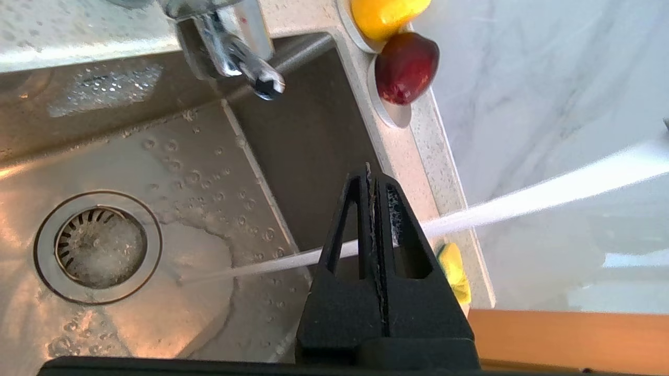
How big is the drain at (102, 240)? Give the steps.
Real size ≈ 8.3 cm
Opposite edges: (87, 286), (114, 209)
Size in the image = sqrt((114 - 87)^2 + (286 - 209)^2) = 82 px
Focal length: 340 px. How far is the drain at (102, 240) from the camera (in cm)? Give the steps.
Distance from the camera = focal length * real size / size in the image = 340 * 8.3 / 82 = 34.4 cm
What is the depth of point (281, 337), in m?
0.510
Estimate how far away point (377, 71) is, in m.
0.415
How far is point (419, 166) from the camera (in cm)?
51.6
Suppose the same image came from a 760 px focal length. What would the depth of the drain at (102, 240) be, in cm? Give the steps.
Distance from the camera = focal length * real size / size in the image = 760 * 8.3 / 82 = 76.9 cm
